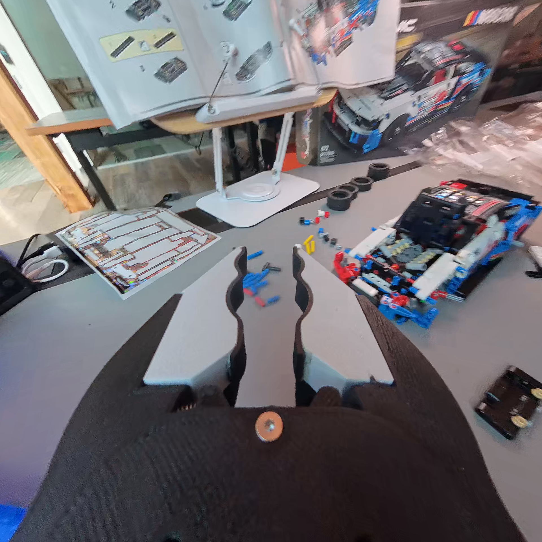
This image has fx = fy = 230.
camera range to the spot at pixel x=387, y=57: 17 inches.
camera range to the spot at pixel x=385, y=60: 17 inches.
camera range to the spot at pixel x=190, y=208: 18 inches.
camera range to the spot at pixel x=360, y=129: 21 inches.
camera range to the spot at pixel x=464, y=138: 18 inches.
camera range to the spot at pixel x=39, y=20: 87 inches.
